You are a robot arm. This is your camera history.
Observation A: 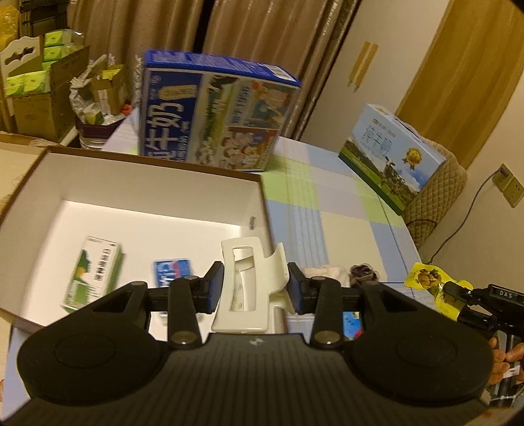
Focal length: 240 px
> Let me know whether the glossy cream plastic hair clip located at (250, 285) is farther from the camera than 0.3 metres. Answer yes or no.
no
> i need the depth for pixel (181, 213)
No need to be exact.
roughly 0.39 metres
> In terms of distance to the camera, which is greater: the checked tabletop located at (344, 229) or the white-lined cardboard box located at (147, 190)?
the checked tabletop
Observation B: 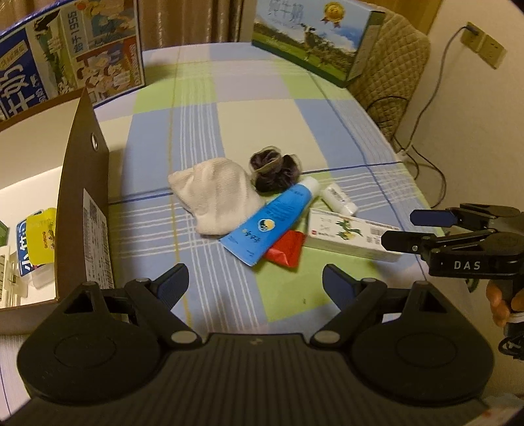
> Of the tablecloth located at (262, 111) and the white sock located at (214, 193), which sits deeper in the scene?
the tablecloth
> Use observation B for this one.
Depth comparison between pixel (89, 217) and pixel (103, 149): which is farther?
pixel (103, 149)
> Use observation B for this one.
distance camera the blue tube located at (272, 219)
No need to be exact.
roughly 0.27 metres
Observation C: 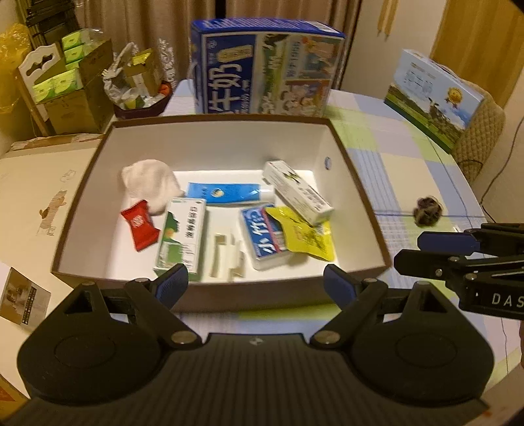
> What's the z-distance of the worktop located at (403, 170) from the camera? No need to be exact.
roughly 0.47 metres
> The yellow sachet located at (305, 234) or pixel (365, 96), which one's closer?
the yellow sachet located at (305, 234)
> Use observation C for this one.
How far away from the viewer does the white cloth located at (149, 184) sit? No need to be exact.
roughly 0.34 metres
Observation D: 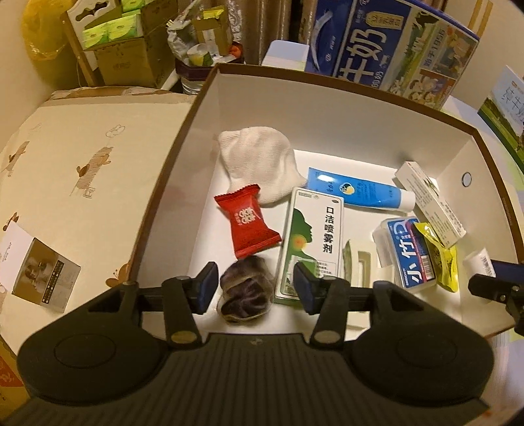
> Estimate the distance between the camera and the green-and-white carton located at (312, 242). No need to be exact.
roughly 0.22 metres
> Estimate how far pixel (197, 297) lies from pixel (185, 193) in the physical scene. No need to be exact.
roughly 0.12 metres
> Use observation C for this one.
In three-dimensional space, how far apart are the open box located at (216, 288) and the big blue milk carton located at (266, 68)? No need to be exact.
roughly 0.37 metres
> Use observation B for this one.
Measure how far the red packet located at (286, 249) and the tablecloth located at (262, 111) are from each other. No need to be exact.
roughly 0.25 metres
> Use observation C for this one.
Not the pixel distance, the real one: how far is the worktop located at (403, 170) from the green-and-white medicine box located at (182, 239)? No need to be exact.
roughly 0.47 metres
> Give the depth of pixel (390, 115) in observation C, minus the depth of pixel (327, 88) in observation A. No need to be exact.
-0.66 metres
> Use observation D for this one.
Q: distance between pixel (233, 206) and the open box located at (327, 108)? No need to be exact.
roughly 0.15 metres
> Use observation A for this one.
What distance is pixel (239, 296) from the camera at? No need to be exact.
roughly 0.13 metres
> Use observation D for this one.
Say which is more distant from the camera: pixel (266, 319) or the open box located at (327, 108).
the open box located at (327, 108)
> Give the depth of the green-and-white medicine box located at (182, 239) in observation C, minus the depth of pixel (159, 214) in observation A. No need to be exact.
-0.08 metres
